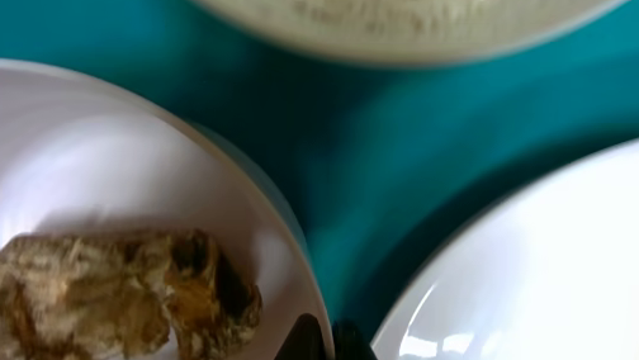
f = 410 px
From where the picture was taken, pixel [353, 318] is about 0.13 m away.
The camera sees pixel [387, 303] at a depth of 0.12 m.
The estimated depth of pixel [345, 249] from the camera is 0.12 m.
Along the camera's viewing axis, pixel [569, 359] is 0.13 m out.
